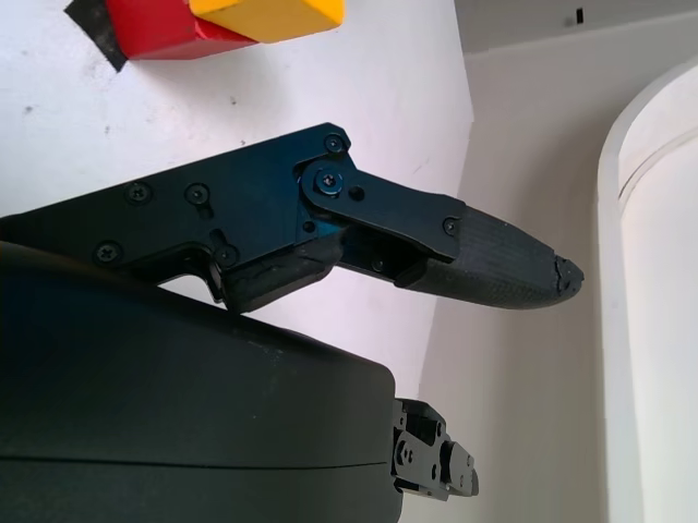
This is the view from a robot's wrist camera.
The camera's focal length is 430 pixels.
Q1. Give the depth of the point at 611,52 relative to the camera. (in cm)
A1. around 139.0 cm

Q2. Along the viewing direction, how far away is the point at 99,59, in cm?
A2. around 19.1 cm

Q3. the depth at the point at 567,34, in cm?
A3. around 153.2 cm

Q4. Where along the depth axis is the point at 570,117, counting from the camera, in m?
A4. around 1.246 m

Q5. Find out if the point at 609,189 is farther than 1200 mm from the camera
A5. no

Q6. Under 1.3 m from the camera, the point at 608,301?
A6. yes

